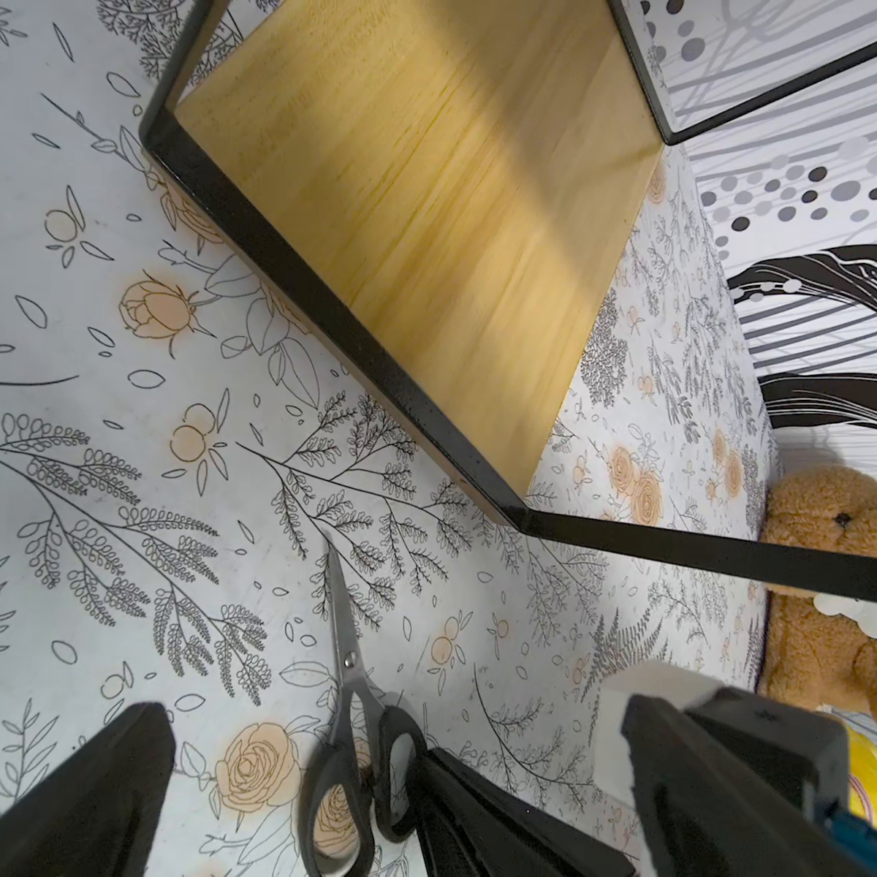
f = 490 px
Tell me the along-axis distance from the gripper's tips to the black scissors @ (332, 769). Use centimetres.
around 4.8 centimetres
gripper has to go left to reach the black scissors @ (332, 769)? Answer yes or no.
yes
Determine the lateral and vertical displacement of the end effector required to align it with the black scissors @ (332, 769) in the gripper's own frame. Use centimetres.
left 2.0 centimetres and down 9.3 centimetres
